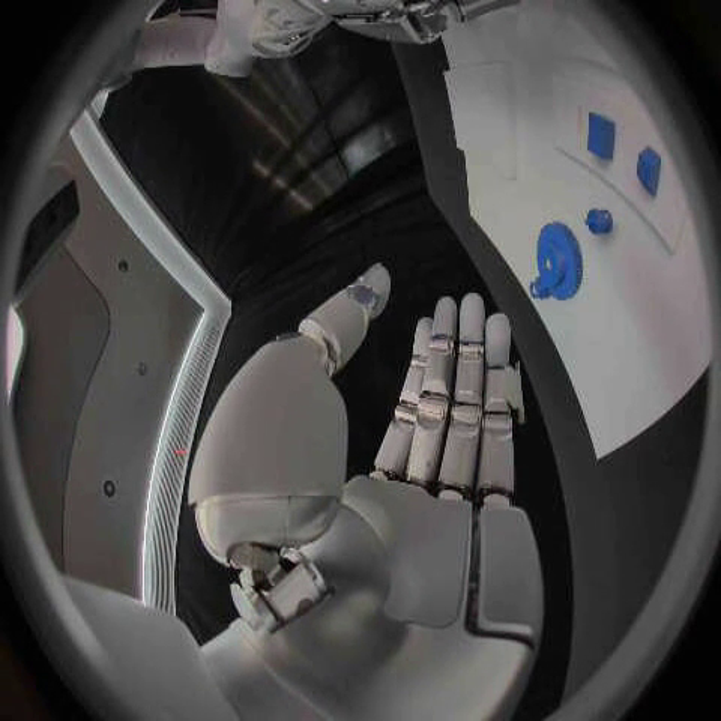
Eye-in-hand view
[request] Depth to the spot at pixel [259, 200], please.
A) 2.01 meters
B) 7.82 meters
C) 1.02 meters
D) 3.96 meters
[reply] C
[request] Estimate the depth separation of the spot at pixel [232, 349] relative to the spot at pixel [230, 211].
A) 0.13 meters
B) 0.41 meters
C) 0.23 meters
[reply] C
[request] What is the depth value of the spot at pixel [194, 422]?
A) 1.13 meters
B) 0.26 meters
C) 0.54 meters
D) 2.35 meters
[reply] A
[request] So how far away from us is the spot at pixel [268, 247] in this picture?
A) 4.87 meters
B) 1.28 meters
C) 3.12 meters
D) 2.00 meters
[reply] B
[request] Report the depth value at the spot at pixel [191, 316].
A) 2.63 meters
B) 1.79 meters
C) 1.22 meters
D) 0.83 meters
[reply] C
